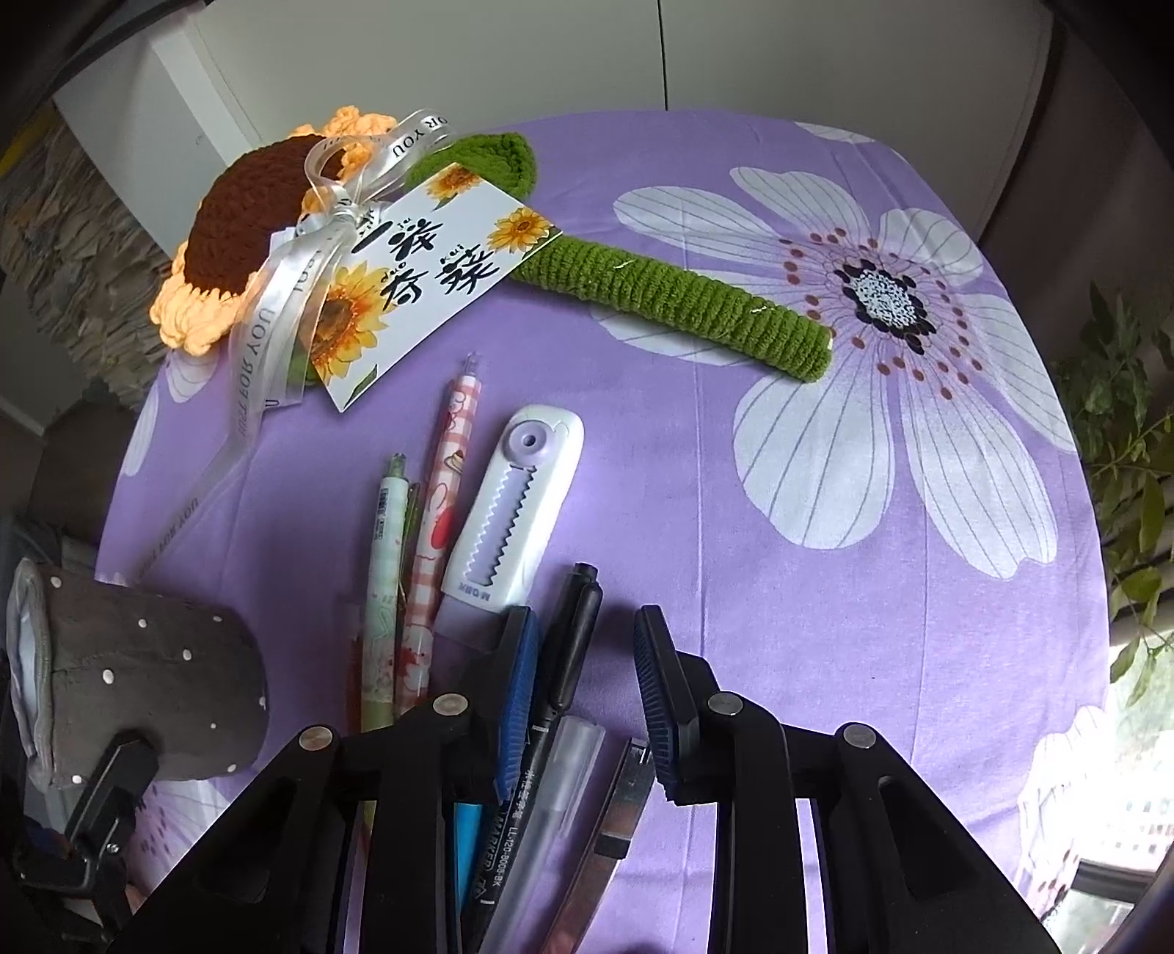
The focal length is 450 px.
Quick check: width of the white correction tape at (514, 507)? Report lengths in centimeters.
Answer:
2.5 centimeters
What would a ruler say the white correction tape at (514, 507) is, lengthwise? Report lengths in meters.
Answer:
0.066 meters
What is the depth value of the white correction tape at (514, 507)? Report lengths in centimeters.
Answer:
13.4 centimeters
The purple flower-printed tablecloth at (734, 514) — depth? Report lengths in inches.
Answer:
5.4 inches
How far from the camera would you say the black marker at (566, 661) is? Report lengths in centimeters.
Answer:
12.0 centimeters
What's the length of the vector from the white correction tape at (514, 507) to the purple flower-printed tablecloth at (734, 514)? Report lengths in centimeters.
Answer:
6.8 centimeters
